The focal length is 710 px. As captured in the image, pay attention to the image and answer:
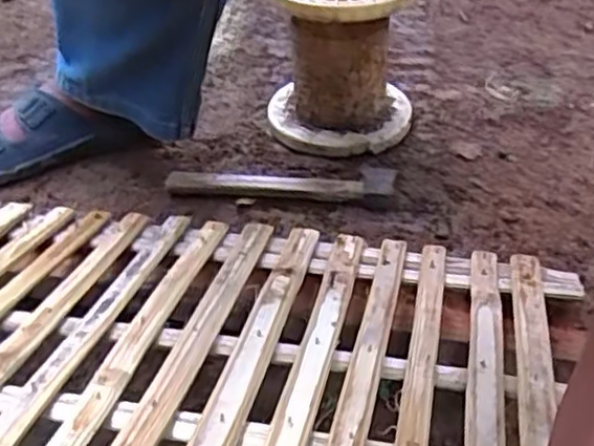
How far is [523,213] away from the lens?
817 millimetres

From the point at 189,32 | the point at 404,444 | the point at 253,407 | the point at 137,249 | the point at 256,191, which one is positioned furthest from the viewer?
the point at 256,191

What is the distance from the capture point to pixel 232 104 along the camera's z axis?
1073 mm

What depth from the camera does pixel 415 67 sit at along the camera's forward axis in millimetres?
1139

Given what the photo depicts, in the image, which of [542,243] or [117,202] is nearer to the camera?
[542,243]

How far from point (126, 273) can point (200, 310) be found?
0.321 feet

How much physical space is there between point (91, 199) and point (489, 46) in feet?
2.292

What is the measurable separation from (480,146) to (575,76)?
10.68 inches

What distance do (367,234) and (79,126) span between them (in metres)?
0.405

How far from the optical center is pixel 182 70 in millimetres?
807

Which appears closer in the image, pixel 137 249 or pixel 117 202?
pixel 137 249

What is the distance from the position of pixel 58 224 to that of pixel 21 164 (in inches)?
8.35

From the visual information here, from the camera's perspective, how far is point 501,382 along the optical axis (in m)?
0.499

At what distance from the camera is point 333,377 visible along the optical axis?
51.4 cm

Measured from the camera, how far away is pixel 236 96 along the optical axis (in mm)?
1096

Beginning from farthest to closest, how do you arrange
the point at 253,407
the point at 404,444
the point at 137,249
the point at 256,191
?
the point at 256,191 → the point at 137,249 → the point at 253,407 → the point at 404,444

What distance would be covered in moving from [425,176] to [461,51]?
0.382 m

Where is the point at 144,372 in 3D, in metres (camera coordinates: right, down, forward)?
(-0.113, 0.111, 0.522)

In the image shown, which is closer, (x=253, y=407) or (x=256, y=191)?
(x=253, y=407)

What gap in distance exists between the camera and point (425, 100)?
1.058m

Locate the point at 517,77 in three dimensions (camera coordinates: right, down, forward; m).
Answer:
(0.339, -0.221, 1.097)

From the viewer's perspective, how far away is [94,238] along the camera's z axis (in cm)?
71.5

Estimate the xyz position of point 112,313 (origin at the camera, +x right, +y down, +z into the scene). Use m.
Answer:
(-0.151, 0.075, 0.586)
